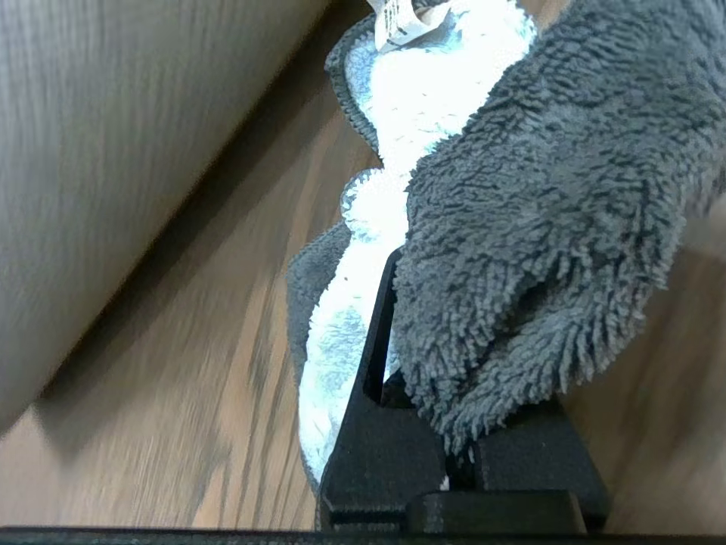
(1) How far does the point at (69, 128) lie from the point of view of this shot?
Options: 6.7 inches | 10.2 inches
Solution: 6.7 inches
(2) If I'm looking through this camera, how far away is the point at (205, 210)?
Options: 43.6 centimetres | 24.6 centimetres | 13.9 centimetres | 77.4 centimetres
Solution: 24.6 centimetres
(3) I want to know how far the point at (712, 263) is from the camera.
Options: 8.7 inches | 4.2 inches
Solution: 4.2 inches
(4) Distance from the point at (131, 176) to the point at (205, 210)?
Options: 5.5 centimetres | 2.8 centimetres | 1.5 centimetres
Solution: 5.5 centimetres
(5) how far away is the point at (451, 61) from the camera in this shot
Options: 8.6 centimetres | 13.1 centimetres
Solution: 13.1 centimetres
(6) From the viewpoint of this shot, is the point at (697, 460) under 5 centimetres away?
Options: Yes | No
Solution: No
